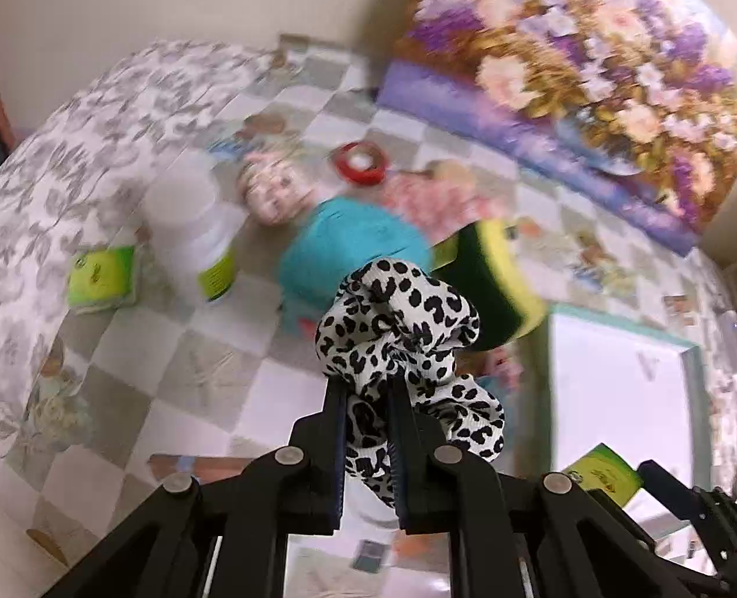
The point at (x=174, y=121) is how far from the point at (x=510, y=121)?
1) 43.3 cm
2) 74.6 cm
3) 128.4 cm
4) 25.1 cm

1

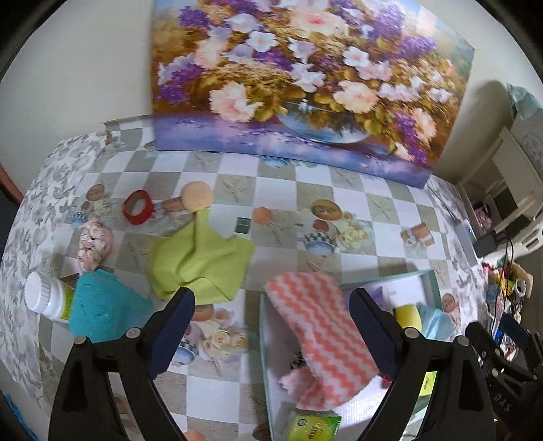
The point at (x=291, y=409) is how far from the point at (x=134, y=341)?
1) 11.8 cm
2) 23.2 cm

2

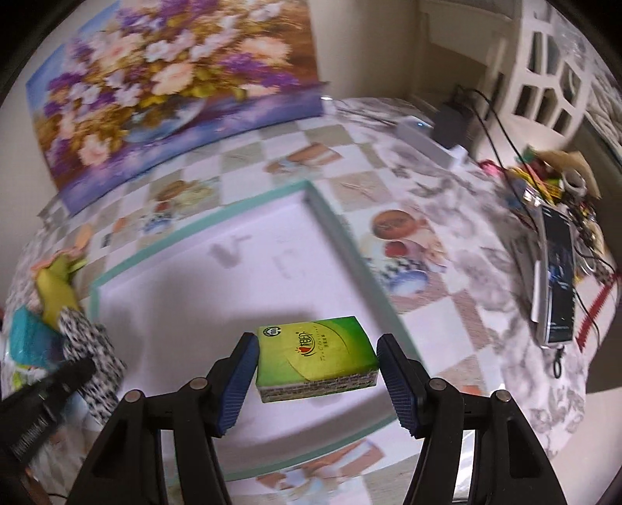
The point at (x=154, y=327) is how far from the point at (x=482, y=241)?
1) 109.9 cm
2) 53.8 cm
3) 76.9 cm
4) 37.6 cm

4

